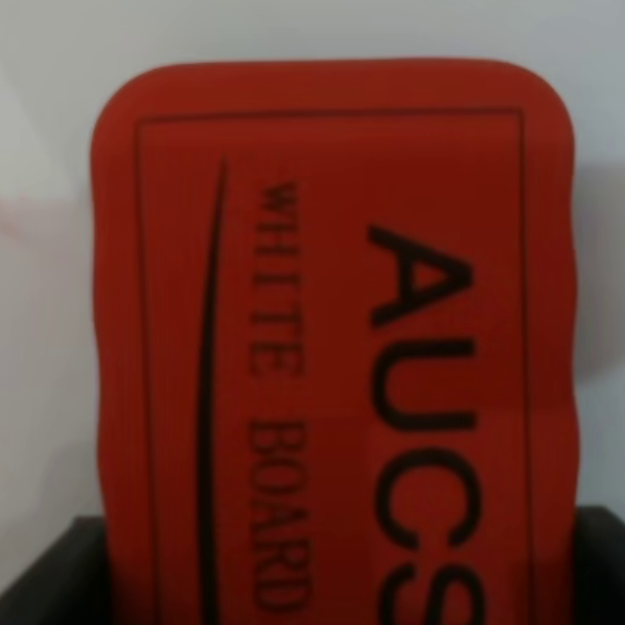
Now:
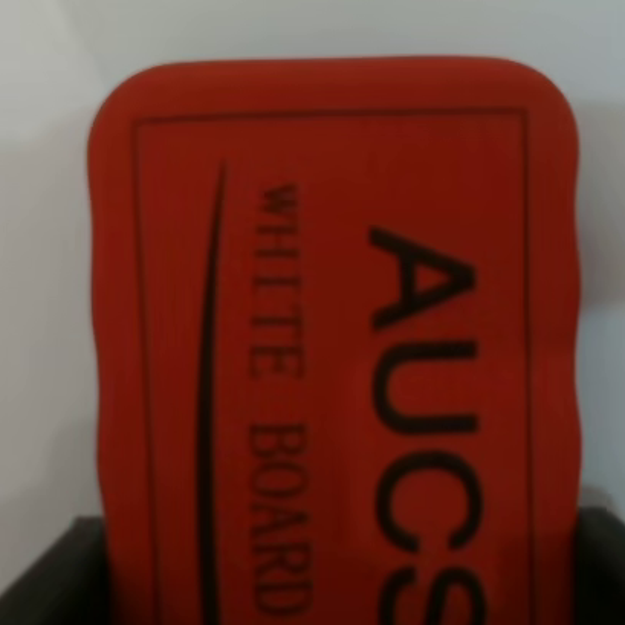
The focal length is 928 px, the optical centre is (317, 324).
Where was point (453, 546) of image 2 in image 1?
moved
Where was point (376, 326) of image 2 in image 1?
moved
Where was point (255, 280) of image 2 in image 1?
moved
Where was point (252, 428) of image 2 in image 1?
moved
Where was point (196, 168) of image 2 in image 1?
moved
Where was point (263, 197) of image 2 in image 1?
moved
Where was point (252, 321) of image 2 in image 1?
moved
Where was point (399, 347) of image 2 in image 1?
moved
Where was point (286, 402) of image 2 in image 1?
moved
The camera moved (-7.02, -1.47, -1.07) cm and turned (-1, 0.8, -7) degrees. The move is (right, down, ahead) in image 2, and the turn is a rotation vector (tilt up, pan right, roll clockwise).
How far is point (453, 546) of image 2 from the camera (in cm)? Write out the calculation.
Match in image 1: it moved, so can't triangulate
Depth by eye ~ 10.2 cm
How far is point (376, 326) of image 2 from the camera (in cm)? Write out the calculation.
Match in image 1: it moved, so can't triangulate
Depth by eye ~ 10.1 cm
